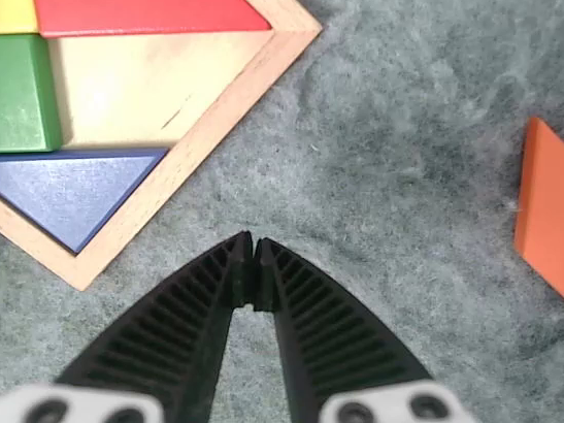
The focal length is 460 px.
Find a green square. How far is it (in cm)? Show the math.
Position in the image: (3, 105)
Endpoints: (2, 35), (5, 152)
Apparent size = √((5 - 2)² + (152 - 35)²) = 117 px
Real size ≈ 3.5 cm
Depth = focal length · real size / apparent size = 460 · 3.5 / 117 = 13.8 cm
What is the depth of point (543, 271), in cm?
16.1
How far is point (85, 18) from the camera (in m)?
0.14
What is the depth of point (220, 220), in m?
0.16
